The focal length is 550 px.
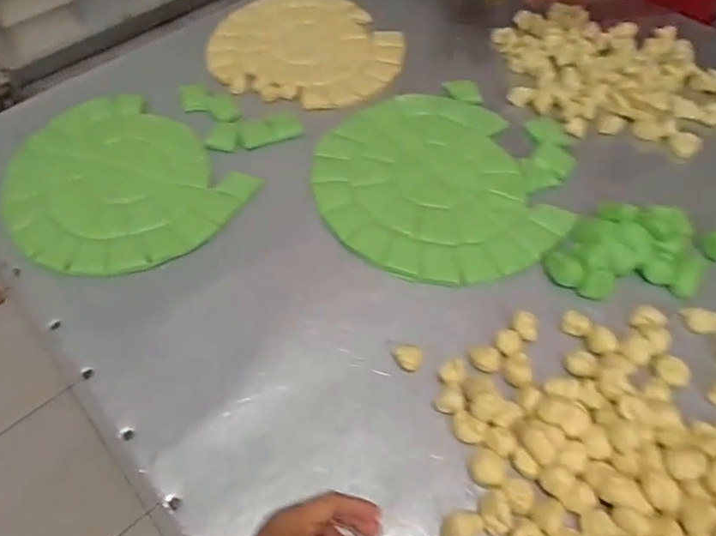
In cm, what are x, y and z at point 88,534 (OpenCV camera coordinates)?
(-60.6, 59.9, 122.4)

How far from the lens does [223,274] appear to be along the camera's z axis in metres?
0.628

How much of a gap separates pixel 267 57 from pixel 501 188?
16.39 inches

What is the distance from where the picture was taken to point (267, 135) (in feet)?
2.481

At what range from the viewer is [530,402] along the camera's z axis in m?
0.558

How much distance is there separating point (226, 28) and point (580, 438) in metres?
0.769

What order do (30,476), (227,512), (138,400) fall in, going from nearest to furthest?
(227,512) < (138,400) < (30,476)

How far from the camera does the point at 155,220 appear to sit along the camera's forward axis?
679 millimetres

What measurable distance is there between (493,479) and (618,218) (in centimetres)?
34.6

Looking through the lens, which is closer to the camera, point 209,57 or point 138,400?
point 138,400

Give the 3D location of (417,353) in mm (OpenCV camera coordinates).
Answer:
(59, 87, 581)

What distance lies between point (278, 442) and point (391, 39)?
678mm

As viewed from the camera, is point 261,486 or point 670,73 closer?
point 261,486

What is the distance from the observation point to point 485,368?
58.1 cm

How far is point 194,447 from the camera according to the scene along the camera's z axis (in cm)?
53.1

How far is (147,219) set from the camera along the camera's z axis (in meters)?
0.679

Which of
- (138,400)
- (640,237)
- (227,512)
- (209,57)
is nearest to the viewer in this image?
(227,512)

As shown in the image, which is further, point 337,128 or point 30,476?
point 30,476

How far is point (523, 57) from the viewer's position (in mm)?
867

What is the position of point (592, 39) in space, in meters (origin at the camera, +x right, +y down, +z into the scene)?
(0.378, -0.373, 0.923)

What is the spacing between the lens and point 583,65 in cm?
87.4

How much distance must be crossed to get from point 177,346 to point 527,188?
47.3cm

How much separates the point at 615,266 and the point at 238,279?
42.3 cm
